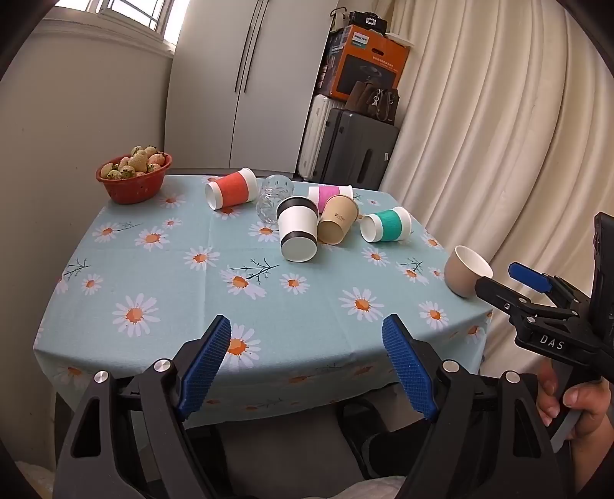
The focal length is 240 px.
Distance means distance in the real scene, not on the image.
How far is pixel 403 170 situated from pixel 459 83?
0.632 meters

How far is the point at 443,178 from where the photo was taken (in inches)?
39.79

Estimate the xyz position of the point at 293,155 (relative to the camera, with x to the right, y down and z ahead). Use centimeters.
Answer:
(-10.9, -76.0, 165.7)

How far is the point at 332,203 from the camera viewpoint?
439mm

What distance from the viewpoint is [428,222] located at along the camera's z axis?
43.47 inches

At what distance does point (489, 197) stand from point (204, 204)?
1.020 meters

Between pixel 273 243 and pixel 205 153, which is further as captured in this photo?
pixel 205 153

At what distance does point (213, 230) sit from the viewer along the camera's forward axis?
38.4cm

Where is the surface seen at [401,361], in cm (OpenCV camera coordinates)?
(4.1, 4.6, 9.1)

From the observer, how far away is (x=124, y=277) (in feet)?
0.843

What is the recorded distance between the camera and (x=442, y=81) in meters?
0.848

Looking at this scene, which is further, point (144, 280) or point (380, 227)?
point (380, 227)

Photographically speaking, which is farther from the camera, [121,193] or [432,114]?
[432,114]

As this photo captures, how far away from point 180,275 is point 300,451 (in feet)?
1.678

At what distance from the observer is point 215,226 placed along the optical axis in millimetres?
395

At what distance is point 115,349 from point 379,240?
0.463 metres

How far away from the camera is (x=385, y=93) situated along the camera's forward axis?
107.4 centimetres

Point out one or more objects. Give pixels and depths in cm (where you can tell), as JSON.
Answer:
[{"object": "pink-sleeved cup", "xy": [329, 194], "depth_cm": 46.8}, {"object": "brown paper cup", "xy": [338, 225], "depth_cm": 39.7}, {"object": "beige cup", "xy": [467, 275], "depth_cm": 35.4}, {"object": "red-sleeved cup", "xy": [231, 188], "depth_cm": 41.9}, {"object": "daisy tablecloth", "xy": [200, 291], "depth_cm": 28.1}, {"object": "clear glass", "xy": [274, 197]}]
